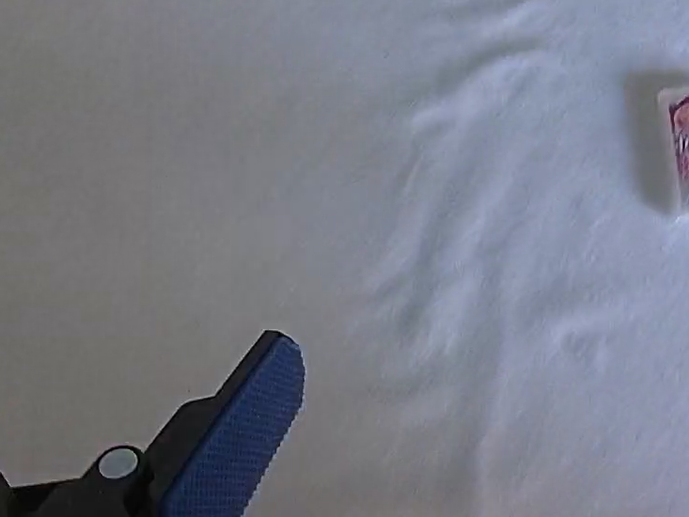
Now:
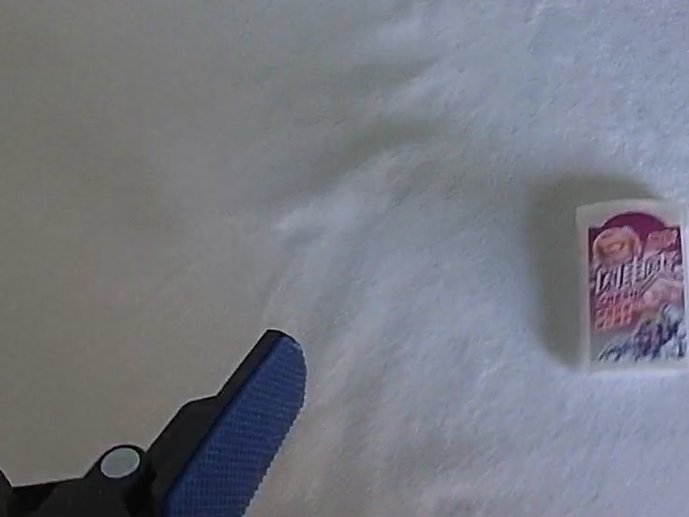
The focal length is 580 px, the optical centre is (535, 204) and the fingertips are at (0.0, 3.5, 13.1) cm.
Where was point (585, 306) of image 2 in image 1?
[672, 163]
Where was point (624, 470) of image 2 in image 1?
out of view
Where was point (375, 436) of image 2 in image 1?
[508, 284]
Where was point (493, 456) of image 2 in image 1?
[610, 291]
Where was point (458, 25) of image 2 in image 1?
out of view
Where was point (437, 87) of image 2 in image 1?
[537, 12]
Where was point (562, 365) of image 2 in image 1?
[658, 212]
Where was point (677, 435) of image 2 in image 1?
out of view
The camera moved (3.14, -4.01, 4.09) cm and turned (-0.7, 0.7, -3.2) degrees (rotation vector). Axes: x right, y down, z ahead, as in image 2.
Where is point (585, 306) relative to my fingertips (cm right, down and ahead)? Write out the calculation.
Same point in image 1: (672, 163)
Lens distortion: small
Without the rotation = (672, 163) rotated by (0.7, -0.7, 3.2) degrees = (667, 164)
Disparity in y = 164 - 306 = -142 px
Pixels from centre = 164 - 204 = -40 px
Depth = (focal length * move down - pixels from centre * move ahead) / disparity = (580 * (-4.01) - (-40) * 4.09) / (-142) = (-2325.8 - (-163.6)) / (-142) = -2162.2 / (-142) = 15.2 cm
Right of the camera = (x - centre x) * depth / focal length = (585 - 535) * 15.2 / 580 = 1.3 cm
Down from the camera = (y - centre y) * depth / focal length = (306 - 204) * 15.2 / 580 = 2.7 cm
From the fingertips = (right, down, depth) - fingertips = (1.3, 2.7, 15.2) - (0.0, 3.5, 13.1) = (1.3, -0.8, 2.1) cm
Between the fingers? no
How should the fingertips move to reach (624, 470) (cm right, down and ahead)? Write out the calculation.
Same point in image 1: out of view, so can't triangulate
Depth ~ 14.7 cm
Right of the camera ~ 2.5 cm
Down from the camera ~ 7.4 cm
From the fingertips = (right, down, depth) - fingertips = (2.5, 7.4, 14.7) - (0.0, 3.5, 13.1) = (2.5, 3.9, 1.6) cm
Between the fingers? no
